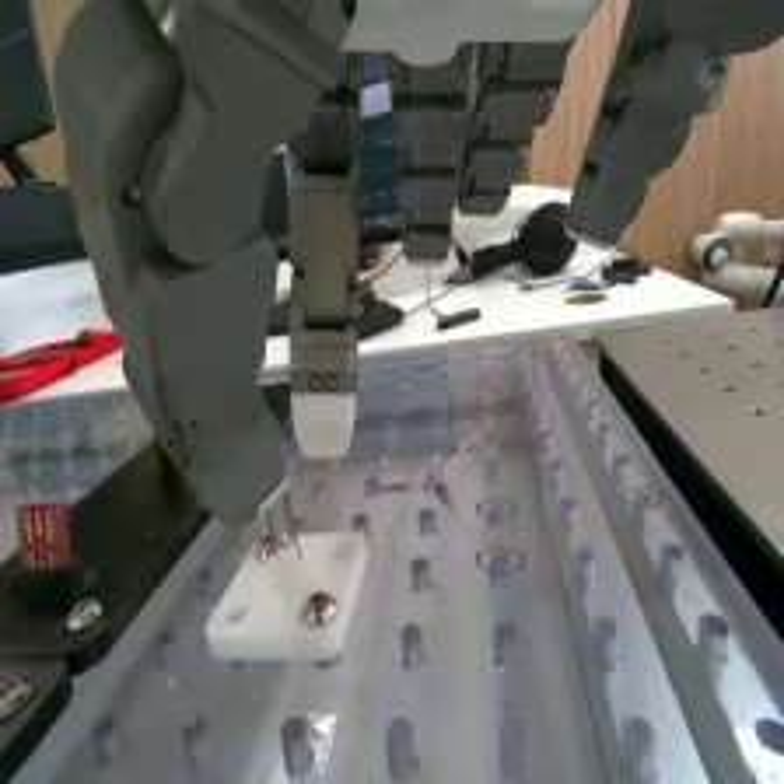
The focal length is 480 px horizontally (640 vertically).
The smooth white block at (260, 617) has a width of 3.9 centimetres.
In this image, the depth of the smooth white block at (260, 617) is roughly 13.1 centimetres.
